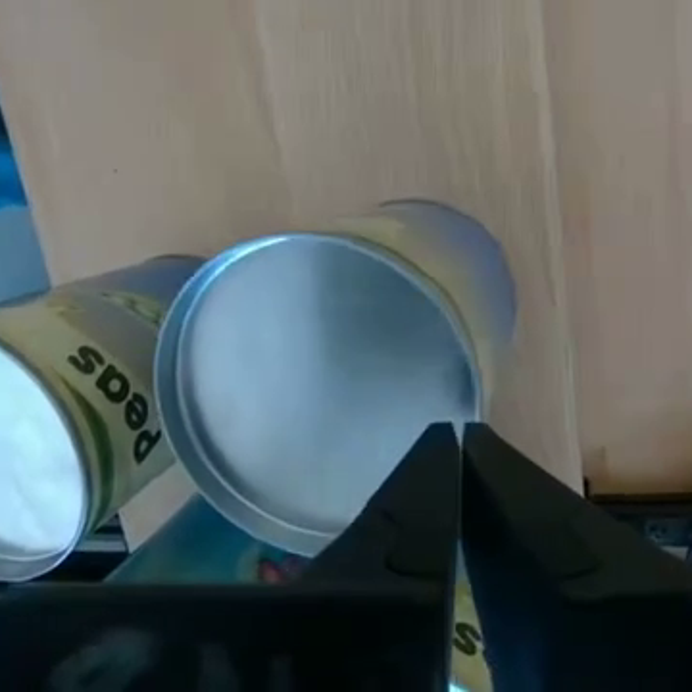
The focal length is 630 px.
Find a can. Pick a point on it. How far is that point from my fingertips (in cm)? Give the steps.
Where the fingertips would meet: pixel (469, 451), depth: about 10.9 cm
Can: pixel (6, 429), depth: about 14.6 cm
Forward = object depth - fingertip depth = 14.6 - 10.9 = 3.7 cm
Right of the fingertips: about -10.4 cm
Down from the fingertips: about 0.1 cm
Distance = sqrt(forward^2 + right^2 + down^2) = sqrt(3.7^2 + (-10.4)^2 + 0.1^2) = 11.0 cm
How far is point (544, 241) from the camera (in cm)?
19.6
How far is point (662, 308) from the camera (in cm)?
33.8
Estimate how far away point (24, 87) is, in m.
0.223
